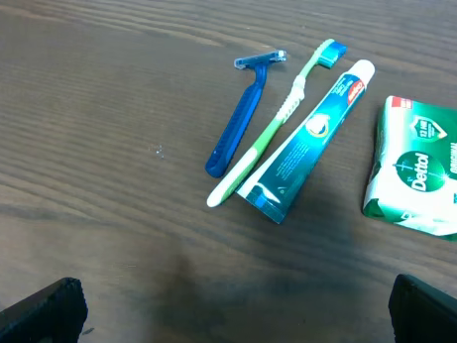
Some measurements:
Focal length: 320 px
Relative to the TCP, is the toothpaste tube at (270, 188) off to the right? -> Yes
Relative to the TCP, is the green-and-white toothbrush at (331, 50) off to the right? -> Yes
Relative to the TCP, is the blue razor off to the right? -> Yes
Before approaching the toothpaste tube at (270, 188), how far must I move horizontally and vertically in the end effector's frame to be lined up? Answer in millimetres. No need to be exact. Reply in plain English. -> The in-plane displacement from the gripper axis to the toothpaste tube at (270, 188) amounts to 26 mm to the right and 21 mm down.
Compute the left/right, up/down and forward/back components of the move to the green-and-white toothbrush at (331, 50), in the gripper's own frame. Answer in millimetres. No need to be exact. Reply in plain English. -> Move the gripper 85 mm to the right, 51 mm up and 217 mm forward.
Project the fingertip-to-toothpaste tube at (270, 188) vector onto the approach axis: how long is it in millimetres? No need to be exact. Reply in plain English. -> 105 mm along the approach axis.
